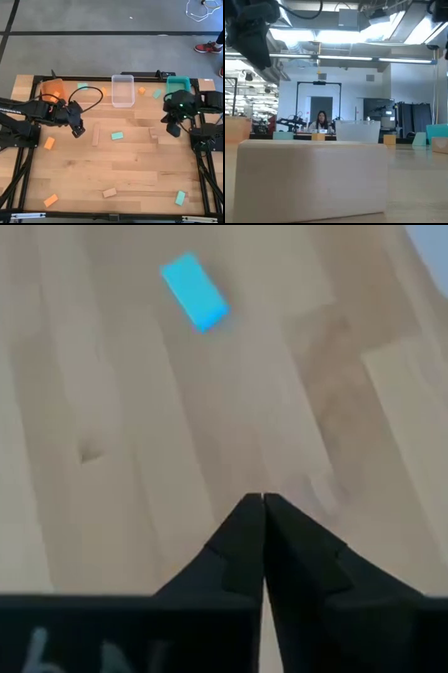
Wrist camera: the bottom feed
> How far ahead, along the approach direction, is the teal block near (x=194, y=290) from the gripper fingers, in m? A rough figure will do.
0.25 metres
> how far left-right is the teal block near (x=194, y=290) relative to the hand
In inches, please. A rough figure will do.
Left by 1 inch
